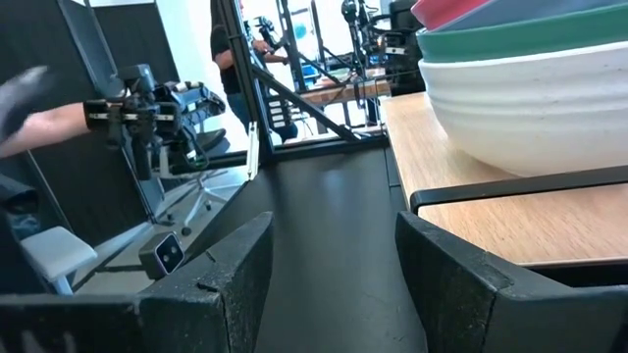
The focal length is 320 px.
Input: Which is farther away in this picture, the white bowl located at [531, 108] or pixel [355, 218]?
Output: pixel [355, 218]
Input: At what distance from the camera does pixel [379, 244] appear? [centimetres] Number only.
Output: 42.5
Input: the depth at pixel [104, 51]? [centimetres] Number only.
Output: 268.7
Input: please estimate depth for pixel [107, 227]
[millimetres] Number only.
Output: 2930
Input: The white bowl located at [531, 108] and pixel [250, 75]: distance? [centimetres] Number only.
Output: 71.0
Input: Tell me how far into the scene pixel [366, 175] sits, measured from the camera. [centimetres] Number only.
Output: 66.4
